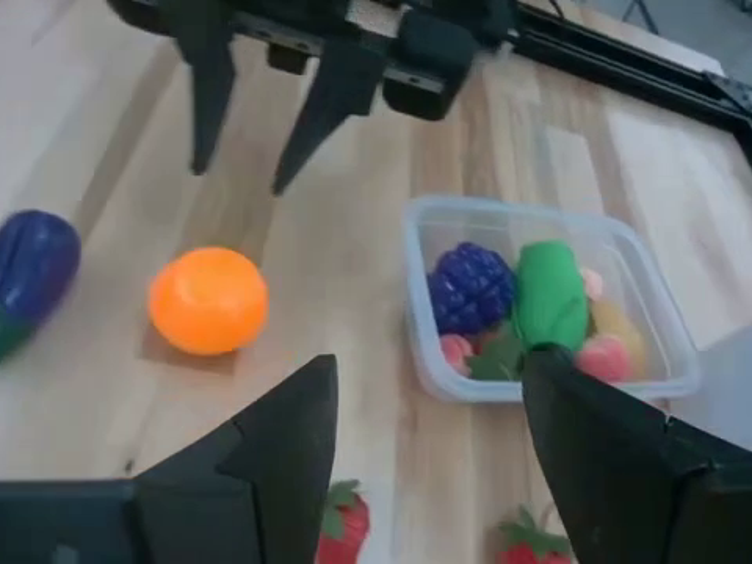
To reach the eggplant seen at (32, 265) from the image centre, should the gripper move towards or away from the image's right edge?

Away from.

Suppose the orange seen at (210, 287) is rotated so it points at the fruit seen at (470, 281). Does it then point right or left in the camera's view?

Right.

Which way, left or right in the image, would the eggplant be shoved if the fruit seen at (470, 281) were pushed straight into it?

Left.

